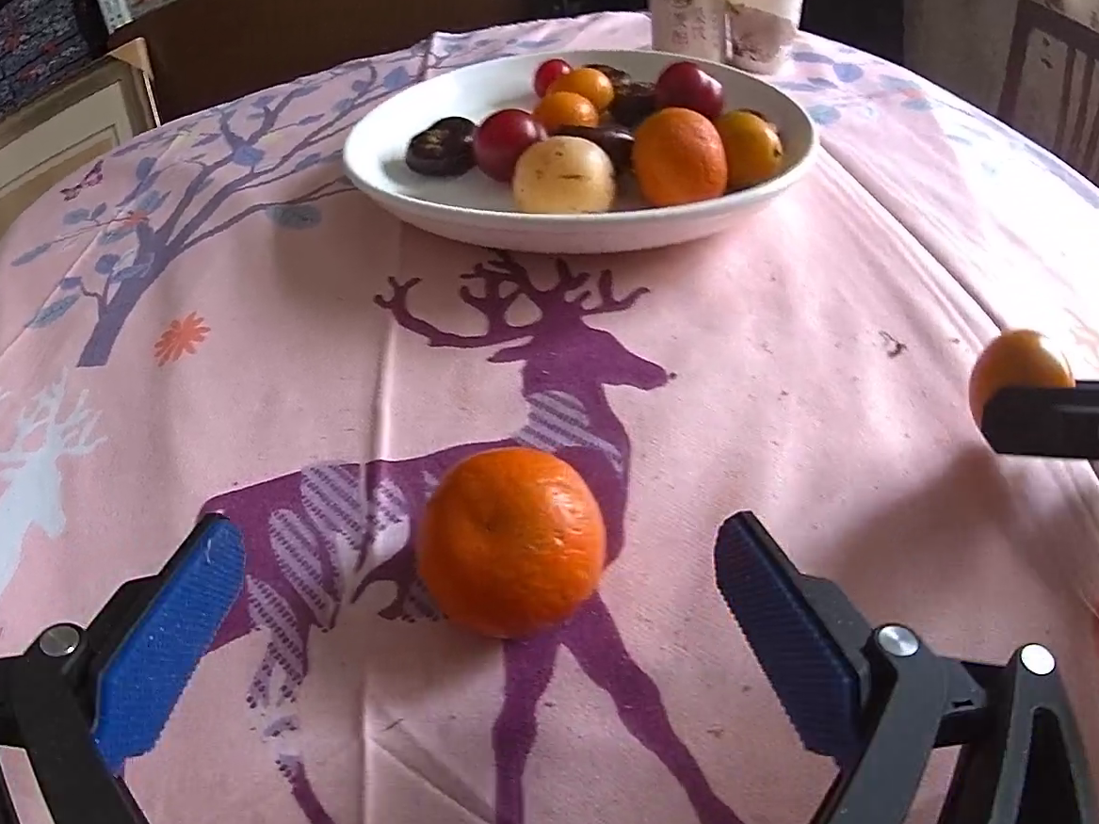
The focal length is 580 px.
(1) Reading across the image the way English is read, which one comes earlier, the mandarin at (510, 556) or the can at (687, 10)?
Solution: the mandarin
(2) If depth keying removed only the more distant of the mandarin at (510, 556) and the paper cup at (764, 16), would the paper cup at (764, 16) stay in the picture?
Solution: no
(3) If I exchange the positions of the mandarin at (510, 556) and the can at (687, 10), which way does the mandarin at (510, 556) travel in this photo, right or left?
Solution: right
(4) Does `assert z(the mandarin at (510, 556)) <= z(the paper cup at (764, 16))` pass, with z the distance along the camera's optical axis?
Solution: yes
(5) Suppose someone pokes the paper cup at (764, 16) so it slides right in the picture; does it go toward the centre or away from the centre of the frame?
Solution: away from the centre
